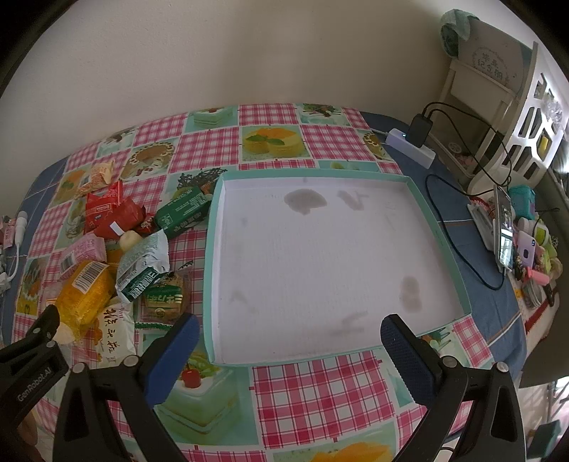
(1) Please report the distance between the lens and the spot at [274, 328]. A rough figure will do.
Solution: 0.20m.
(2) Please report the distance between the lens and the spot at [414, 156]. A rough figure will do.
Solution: 0.38m.
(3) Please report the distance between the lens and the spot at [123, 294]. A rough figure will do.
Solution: 0.17m.
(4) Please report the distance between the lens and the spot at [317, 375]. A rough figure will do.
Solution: 0.18m.
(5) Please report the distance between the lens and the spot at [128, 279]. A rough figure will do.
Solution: 0.17m.
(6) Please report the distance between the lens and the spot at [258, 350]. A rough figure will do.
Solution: 0.19m.
